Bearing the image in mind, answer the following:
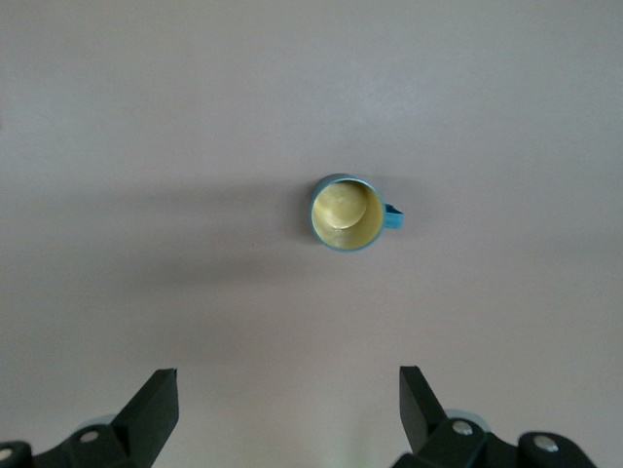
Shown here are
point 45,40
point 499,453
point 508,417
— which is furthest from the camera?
point 508,417

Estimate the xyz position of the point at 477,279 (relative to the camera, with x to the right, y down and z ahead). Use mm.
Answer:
(230, 61, 528)

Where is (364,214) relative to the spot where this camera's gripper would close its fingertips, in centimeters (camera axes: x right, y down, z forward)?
(7.7, -8.7, 32.8)

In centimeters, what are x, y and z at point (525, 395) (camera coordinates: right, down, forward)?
(32.6, 24.7, 57.7)

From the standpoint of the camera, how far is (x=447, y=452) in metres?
0.094

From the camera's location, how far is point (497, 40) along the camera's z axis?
1.486 feet

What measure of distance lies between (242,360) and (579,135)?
1.803 ft

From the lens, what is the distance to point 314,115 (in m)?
0.469

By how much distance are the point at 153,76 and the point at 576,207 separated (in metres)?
0.574

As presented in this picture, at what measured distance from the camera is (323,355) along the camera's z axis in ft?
1.804

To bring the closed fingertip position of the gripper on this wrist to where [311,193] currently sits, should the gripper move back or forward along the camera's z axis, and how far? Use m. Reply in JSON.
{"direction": "forward", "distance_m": 0.323}

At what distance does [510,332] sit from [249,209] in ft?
1.368

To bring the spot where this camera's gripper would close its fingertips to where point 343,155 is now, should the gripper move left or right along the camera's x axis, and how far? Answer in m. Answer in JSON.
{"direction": "right", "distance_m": 0.048}

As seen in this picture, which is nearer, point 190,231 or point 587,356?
point 190,231

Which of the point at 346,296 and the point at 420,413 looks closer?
the point at 420,413

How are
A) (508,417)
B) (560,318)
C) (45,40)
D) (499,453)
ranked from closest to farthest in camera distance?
(499,453) → (45,40) → (560,318) → (508,417)

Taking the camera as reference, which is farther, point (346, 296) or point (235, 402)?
point (235, 402)

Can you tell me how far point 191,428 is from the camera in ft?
1.884

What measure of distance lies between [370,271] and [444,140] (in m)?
0.197

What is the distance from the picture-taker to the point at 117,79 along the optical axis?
0.451 metres

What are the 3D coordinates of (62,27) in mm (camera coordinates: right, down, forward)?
(-294, -243, 436)

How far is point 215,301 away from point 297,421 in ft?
0.754

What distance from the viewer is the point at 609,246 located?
20.53 inches

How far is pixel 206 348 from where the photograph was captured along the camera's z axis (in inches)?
21.35

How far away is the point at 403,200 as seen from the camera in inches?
19.61

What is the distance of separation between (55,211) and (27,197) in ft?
0.123

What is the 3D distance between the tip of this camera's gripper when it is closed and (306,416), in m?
0.465
